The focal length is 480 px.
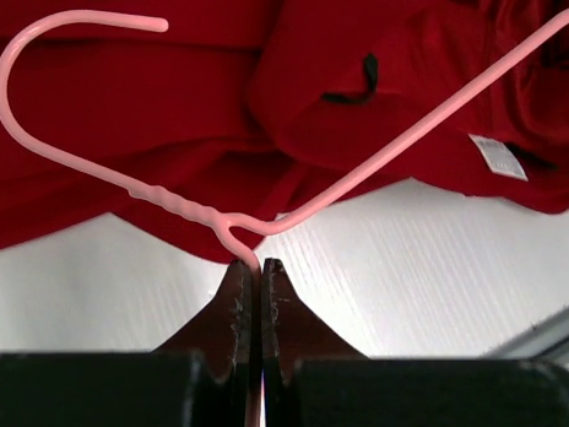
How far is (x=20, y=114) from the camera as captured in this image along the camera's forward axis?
0.731 ft

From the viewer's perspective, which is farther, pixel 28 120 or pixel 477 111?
pixel 477 111

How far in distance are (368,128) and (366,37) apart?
0.043 metres

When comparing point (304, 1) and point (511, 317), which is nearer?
point (304, 1)

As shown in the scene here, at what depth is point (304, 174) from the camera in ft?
0.888

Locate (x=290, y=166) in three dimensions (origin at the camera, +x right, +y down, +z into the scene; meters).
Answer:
(0.003, -0.026, 0.264)

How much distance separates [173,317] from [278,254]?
68 mm

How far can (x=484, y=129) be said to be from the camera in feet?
0.993

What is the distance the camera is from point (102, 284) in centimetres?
23.9

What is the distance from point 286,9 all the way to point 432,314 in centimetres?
19.9

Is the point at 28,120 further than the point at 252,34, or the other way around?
the point at 252,34

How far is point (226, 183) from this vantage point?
25.5 cm

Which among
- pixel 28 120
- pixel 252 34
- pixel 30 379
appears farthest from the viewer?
pixel 252 34

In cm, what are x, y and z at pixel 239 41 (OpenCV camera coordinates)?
(-2.4, -9.3, 25.8)

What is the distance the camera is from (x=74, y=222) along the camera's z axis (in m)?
0.222

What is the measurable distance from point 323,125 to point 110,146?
0.101 metres

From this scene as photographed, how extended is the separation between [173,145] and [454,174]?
151 millimetres

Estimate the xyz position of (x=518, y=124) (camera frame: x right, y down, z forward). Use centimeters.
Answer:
(14.8, -5.7, 31.0)

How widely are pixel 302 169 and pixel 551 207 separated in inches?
7.21

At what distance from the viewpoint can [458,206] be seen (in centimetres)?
32.3

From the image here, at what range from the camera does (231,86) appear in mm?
249

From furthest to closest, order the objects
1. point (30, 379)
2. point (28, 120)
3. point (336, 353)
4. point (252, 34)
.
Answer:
point (252, 34) > point (28, 120) > point (336, 353) > point (30, 379)

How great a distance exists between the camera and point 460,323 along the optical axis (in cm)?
30.8
